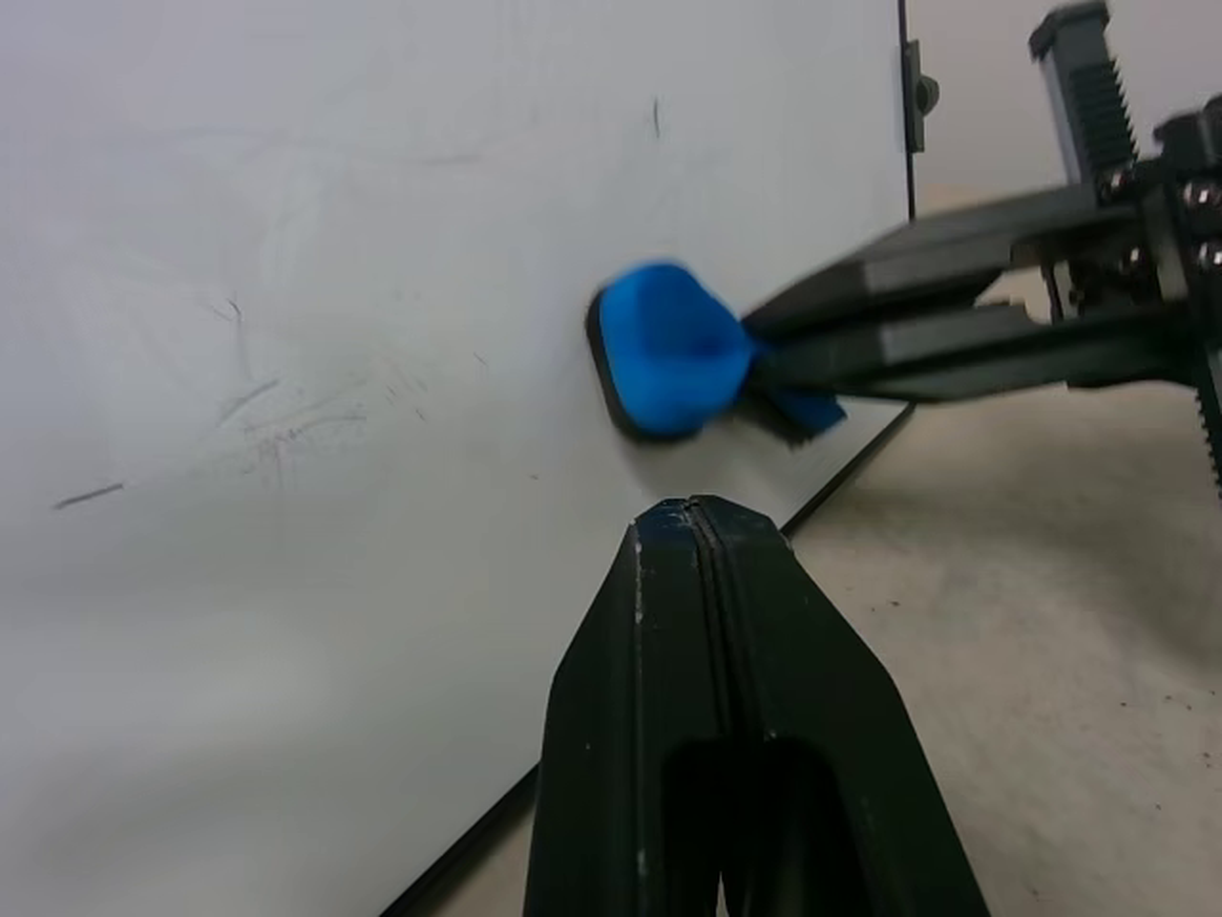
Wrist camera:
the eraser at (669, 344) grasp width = 3 cm
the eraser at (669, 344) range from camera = 14 cm
